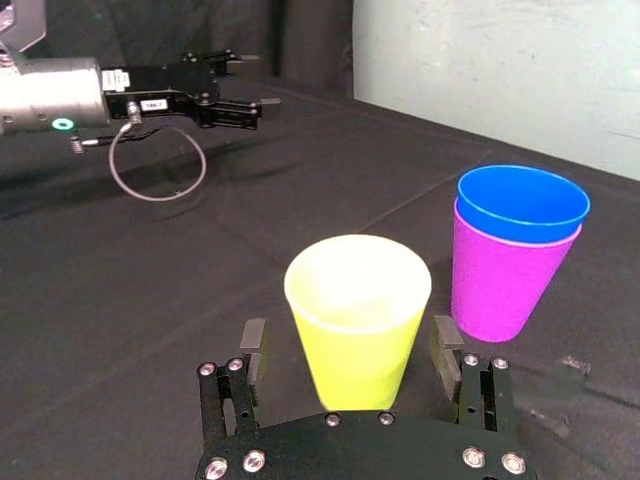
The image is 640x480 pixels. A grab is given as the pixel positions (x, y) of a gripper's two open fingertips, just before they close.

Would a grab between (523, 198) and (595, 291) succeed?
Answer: Yes

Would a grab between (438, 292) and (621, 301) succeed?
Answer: No

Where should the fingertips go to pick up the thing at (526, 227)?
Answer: [[432, 221], [593, 258]]

